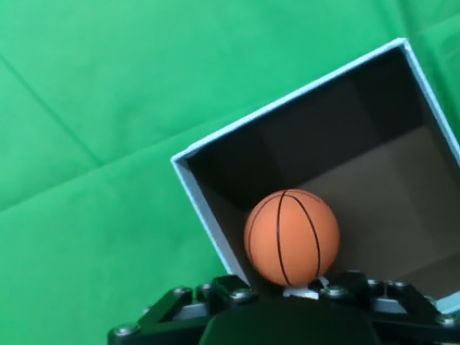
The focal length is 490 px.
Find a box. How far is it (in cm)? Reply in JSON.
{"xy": [350, 140], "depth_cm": 33.8}
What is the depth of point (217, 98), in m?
0.345
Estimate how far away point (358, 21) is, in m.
0.334
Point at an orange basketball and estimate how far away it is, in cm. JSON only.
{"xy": [292, 231], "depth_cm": 28.3}
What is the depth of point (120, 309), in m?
0.363
